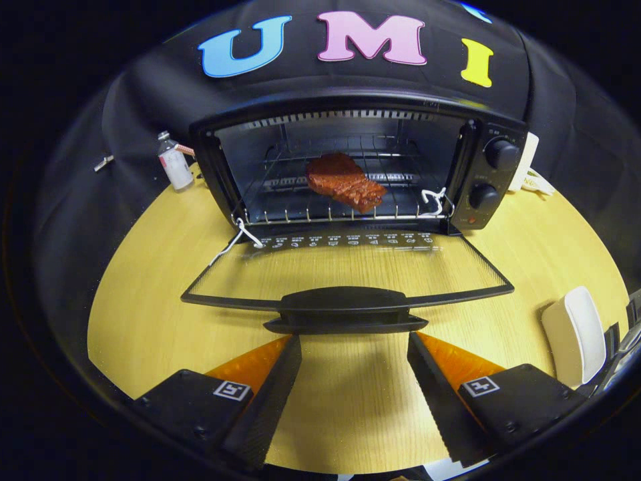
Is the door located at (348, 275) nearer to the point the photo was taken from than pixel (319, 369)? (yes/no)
No
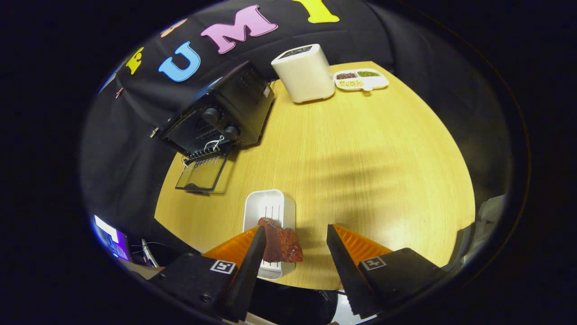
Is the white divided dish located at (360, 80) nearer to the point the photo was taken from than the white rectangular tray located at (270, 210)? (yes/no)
No
